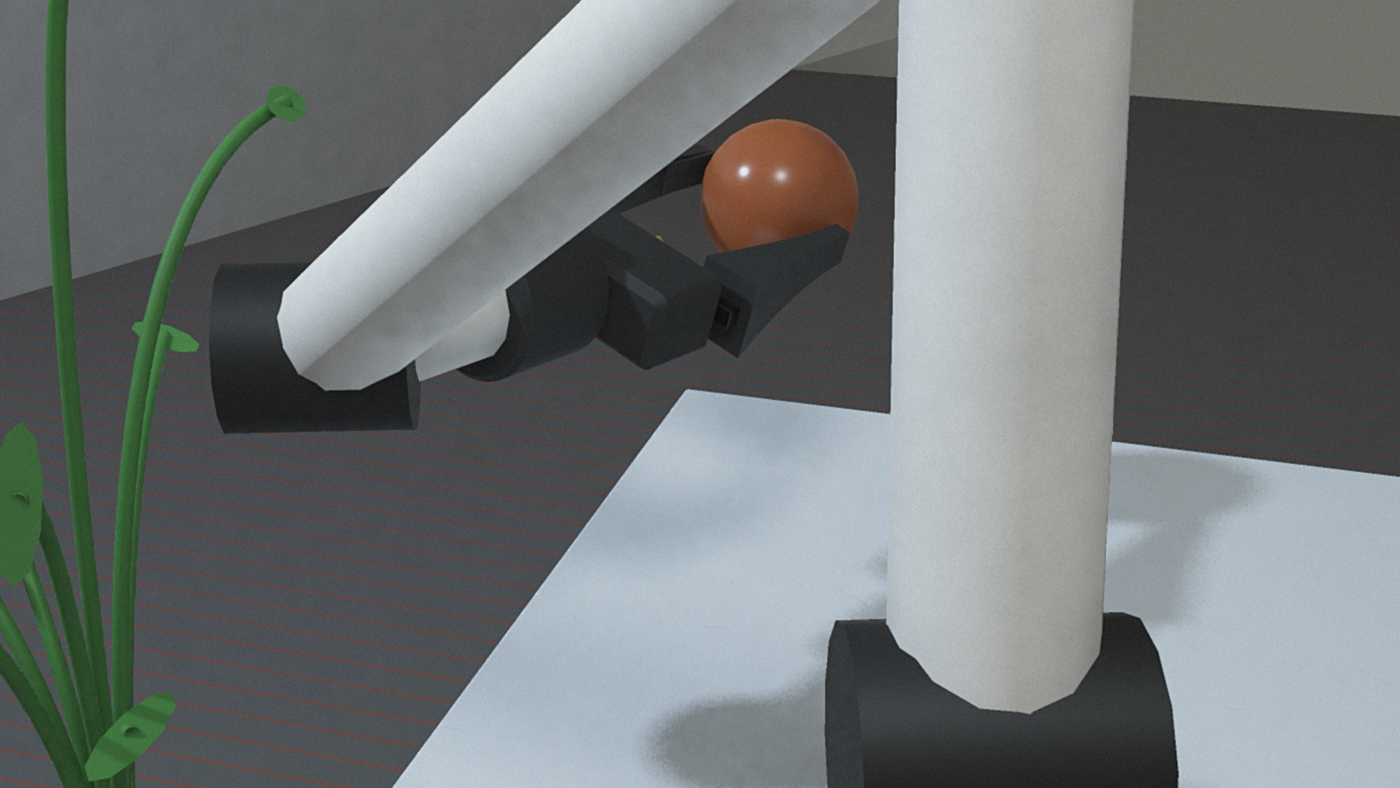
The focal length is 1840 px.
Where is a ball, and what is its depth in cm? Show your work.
Pixel: (776, 185)
Edges: (700, 193), (852, 169)
Size in pixels = √((852 − 700)² + (193 − 169)²) = 154 px
True size ≈ 6.8 cm
Depth = focal length × true size ÷ size in pixels = 1840 × 6.8 ÷ 154 = 81.2 cm
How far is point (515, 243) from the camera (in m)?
0.512
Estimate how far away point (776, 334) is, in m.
2.990
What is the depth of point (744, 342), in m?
0.740
